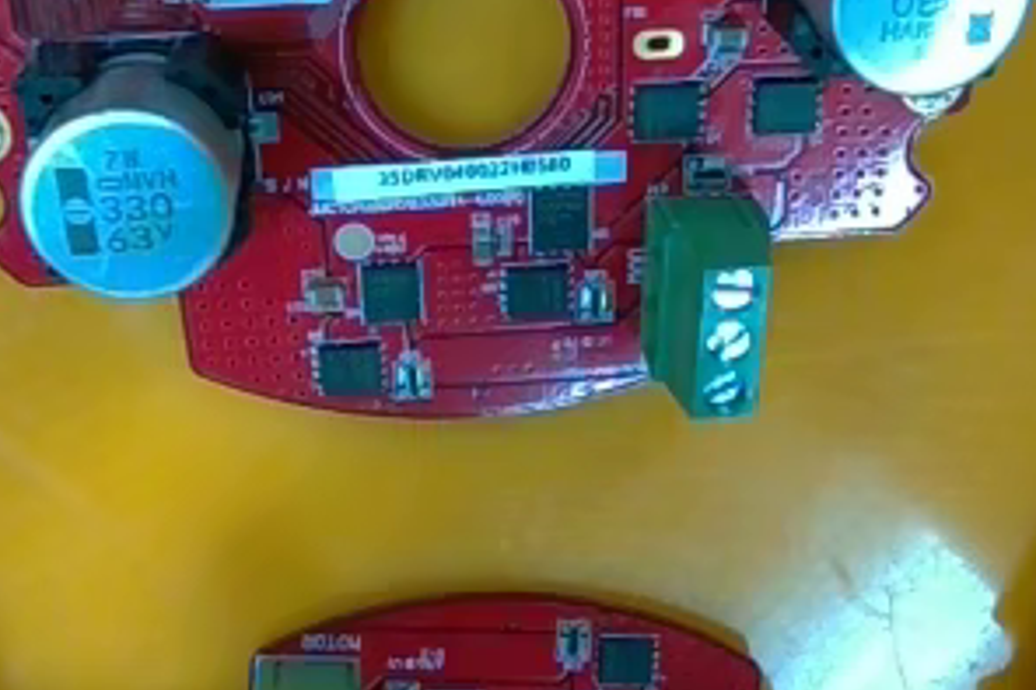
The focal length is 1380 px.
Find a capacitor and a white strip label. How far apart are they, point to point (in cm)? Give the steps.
Capacitor: pixel (127, 197), depth ≈ 10.3 cm
White strip label: pixel (467, 176), depth ≈ 12.3 cm
Difference across the image ≈ 2.5 cm
Depth difference = 12.3 − 10.3 = 2.0 cm
Total distance = √(difference across the image² + depth difference²) = √(2.5² + 2.0²) = 3.2 cm
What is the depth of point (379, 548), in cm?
14.0
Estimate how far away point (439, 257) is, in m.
0.126
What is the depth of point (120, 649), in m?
0.141
